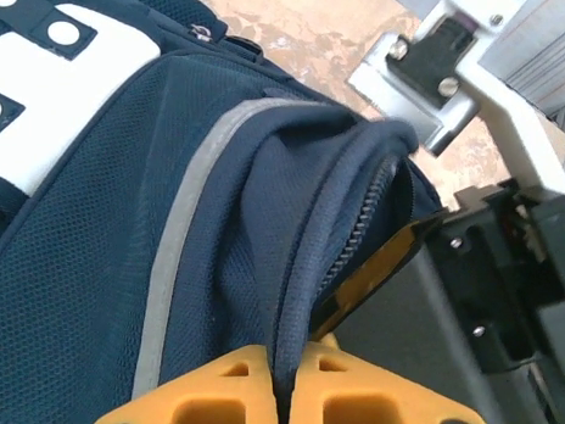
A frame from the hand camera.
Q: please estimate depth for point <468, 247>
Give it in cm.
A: About 13.0 cm.
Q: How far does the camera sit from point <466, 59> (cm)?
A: About 13.9 cm.
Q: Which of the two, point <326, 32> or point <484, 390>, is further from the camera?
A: Point <326, 32>.
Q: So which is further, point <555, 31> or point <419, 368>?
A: Point <555, 31>.
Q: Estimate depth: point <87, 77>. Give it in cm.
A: About 22.6 cm.
